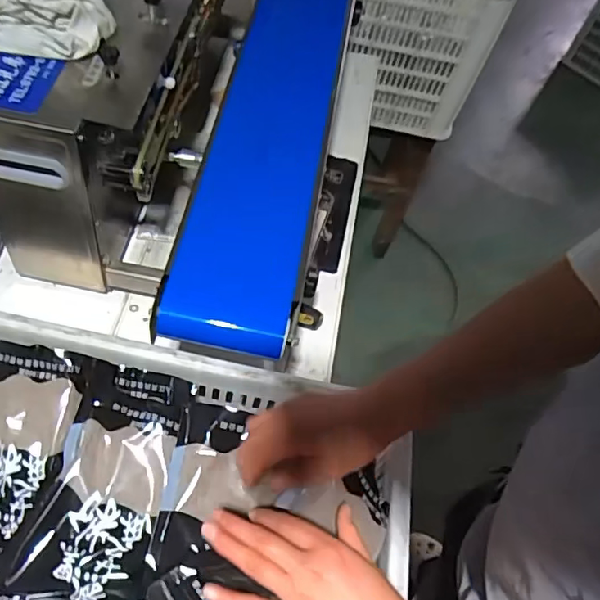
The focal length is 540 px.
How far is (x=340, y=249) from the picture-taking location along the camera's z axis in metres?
0.870

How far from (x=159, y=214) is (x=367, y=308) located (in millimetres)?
1051

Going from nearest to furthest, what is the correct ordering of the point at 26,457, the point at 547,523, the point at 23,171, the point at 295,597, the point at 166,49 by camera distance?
the point at 547,523
the point at 295,597
the point at 26,457
the point at 23,171
the point at 166,49

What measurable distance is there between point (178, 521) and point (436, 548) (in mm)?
959

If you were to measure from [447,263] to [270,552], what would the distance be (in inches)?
62.68

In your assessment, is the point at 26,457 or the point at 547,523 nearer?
the point at 547,523

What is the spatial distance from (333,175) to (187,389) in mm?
489

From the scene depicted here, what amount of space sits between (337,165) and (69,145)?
0.514 meters

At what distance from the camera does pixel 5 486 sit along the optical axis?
1.524 ft

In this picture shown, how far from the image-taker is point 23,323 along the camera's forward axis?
566mm

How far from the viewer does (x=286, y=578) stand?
14.21 inches

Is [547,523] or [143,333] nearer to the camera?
[547,523]

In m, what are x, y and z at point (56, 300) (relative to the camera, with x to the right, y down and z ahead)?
(-0.349, -0.001, 0.728)

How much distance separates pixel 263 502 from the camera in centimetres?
48.3

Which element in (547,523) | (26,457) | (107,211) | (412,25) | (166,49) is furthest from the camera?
(412,25)

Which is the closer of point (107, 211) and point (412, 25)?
point (107, 211)

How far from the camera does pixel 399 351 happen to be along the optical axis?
5.540ft

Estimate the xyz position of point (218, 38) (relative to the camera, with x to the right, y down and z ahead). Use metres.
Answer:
(-0.168, -0.499, 1.109)

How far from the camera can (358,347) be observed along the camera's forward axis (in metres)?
1.688

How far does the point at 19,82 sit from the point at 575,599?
629 mm

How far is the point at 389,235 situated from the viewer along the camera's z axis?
1786 mm

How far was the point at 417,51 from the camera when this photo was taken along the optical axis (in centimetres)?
134.2

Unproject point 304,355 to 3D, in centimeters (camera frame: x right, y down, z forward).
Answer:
(0.1, 7.9, 74.6)
